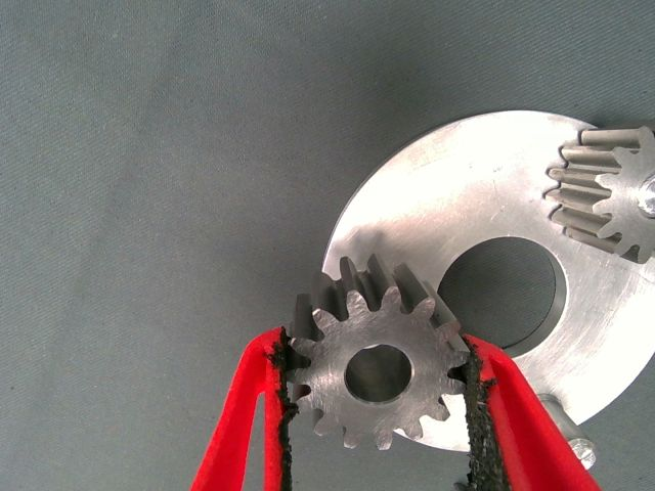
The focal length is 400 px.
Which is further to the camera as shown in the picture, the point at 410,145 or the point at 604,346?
the point at 604,346

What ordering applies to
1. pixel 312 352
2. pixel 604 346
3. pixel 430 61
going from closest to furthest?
pixel 312 352 < pixel 430 61 < pixel 604 346

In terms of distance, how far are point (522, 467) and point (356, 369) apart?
0.040m

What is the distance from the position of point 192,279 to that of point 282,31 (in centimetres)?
9.3

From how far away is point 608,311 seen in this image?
151 mm

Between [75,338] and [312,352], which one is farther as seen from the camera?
[75,338]

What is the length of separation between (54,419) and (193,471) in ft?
0.199

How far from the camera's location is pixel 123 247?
145 millimetres

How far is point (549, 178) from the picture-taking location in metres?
0.138

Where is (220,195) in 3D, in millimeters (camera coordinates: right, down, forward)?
(-41, -19, 142)

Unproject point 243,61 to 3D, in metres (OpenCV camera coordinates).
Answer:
(-0.030, -0.062, 0.131)

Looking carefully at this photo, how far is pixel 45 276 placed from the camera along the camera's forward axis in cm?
14.6

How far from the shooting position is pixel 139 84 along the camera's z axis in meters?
0.132

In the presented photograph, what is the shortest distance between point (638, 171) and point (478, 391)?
0.270 feet

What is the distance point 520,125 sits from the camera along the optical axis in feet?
0.439

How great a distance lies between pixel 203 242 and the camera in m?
0.145

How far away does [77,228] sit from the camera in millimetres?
142

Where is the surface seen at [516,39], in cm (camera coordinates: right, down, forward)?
(6.2, -7.1, 13.3)

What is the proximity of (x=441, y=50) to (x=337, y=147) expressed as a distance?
48 millimetres

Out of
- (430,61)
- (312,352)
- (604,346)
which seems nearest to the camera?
(312,352)

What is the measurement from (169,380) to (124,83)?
0.111m

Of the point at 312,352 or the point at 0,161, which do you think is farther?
the point at 0,161

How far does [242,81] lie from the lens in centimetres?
13.3
